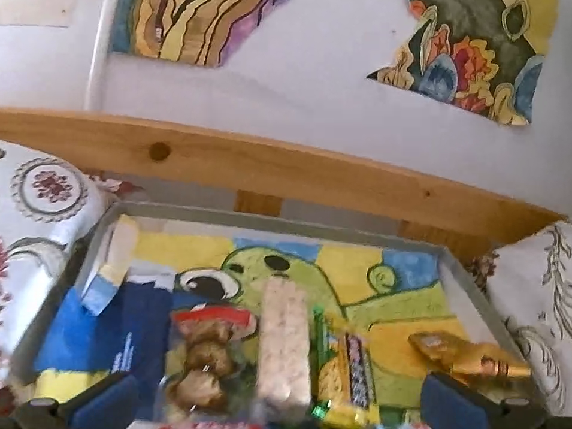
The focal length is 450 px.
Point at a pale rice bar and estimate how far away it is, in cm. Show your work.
Position in the image: (284, 349)
Opposite edges: (258, 348), (310, 351)
Apparent size = sqrt((310 - 258)^2 + (351 - 348)^2) = 52 px
True size: about 3.6 cm
Depth = focal length * true size / apparent size = 450 * 3.6 / 52 = 31.2 cm
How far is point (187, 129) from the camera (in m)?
0.412
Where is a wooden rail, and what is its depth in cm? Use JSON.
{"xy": [277, 163], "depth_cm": 43.3}
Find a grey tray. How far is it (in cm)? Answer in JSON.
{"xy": [472, 289], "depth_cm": 41.7}
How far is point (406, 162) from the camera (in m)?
0.518
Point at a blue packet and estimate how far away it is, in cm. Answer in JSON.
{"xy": [133, 331], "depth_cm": 30.1}
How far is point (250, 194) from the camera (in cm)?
44.3
